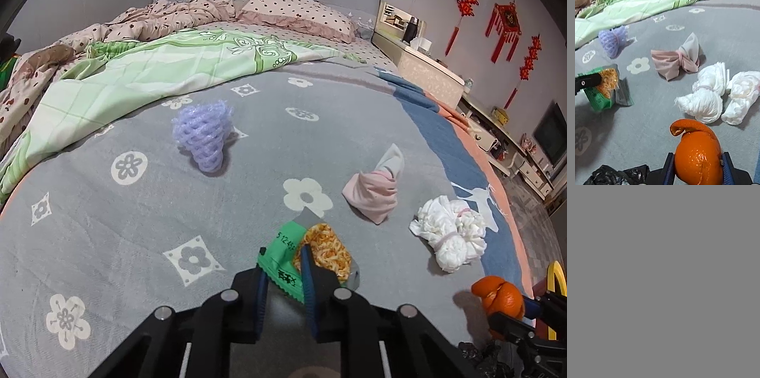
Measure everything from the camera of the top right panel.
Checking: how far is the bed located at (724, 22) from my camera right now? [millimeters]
346
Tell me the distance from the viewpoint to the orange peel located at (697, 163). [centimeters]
9.5
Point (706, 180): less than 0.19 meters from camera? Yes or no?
Yes
